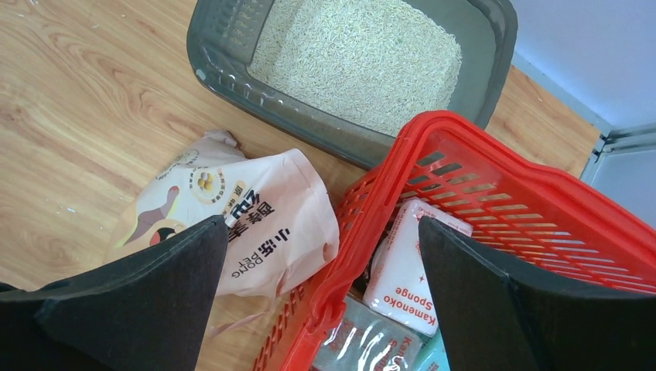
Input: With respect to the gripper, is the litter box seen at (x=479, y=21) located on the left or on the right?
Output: Hmm, right.
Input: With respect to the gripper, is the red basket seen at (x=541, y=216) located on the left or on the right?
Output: Hmm, right.
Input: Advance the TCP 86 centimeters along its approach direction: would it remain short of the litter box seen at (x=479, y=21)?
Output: no
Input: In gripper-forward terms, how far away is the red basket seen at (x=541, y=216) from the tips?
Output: The red basket seen at (x=541, y=216): 2.5 inches.
